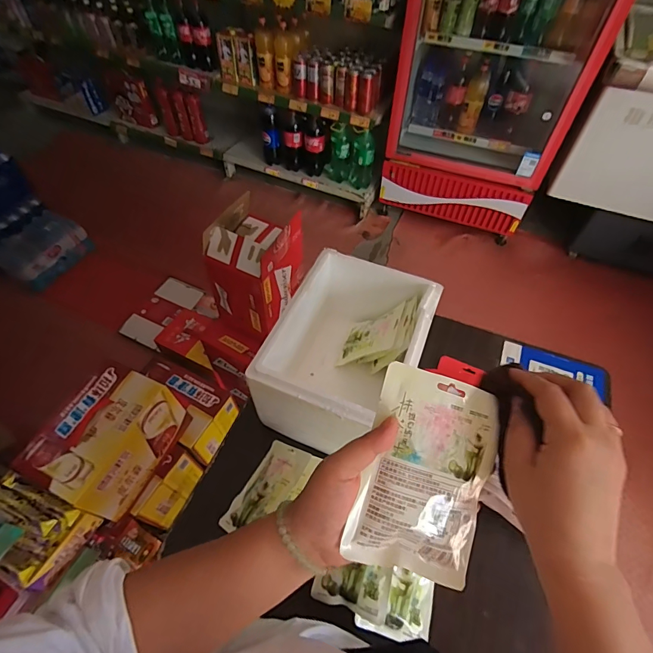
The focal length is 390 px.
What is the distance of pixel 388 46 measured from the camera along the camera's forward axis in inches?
62.09

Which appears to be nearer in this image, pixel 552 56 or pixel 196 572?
pixel 196 572

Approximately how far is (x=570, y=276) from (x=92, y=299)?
81.55 inches

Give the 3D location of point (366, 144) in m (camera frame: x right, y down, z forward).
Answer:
(0.179, -0.812, 1.731)

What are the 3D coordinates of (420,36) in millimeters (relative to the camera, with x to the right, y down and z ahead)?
(355, -1091, 1457)

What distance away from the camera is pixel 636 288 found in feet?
5.447

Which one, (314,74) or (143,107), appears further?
(143,107)

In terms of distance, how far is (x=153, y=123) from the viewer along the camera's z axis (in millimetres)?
2155

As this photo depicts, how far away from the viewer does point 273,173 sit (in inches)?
79.48

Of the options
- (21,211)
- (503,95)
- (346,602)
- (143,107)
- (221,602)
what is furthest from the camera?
(143,107)

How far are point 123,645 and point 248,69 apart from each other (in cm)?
208.5

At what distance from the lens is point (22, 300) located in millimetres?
1502

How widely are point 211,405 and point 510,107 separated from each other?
1587 millimetres

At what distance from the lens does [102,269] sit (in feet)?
5.889

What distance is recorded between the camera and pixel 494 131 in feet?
5.358

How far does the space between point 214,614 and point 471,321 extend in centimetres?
171.0

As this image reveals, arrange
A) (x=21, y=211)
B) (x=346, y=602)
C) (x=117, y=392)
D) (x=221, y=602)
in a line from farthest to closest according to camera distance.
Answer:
(x=21, y=211) > (x=117, y=392) > (x=346, y=602) > (x=221, y=602)

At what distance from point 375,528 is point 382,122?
68.37 inches

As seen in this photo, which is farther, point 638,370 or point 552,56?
point 638,370

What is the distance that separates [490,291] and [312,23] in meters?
1.427

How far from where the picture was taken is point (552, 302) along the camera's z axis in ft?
5.534

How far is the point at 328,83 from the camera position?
1.637 meters

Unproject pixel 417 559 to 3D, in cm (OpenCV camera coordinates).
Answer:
(6.7, 17.2, 28.7)
